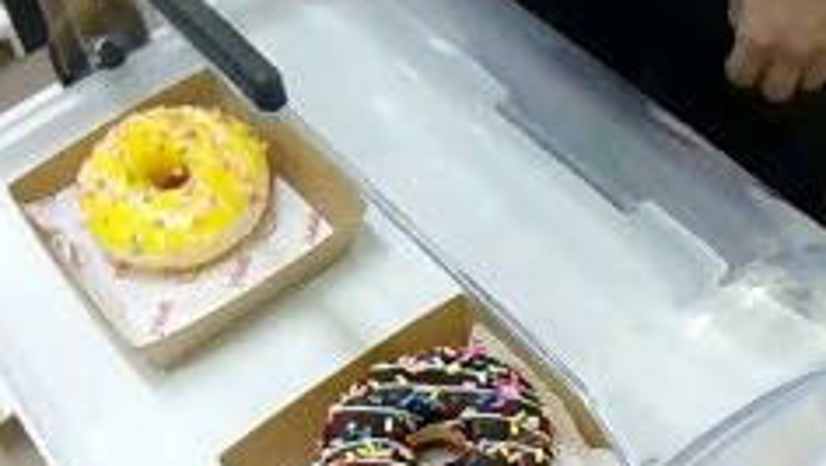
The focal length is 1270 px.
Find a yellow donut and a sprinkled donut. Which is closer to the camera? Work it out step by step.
Yellow donut: pixel (173, 180), depth ≈ 62.6 cm
Sprinkled donut: pixel (435, 443), depth ≈ 48.9 cm
Depths: 48.9 < 62.6
Closer: sprinkled donut
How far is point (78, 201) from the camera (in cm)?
63.3
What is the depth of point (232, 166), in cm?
61.1
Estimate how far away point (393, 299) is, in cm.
58.2
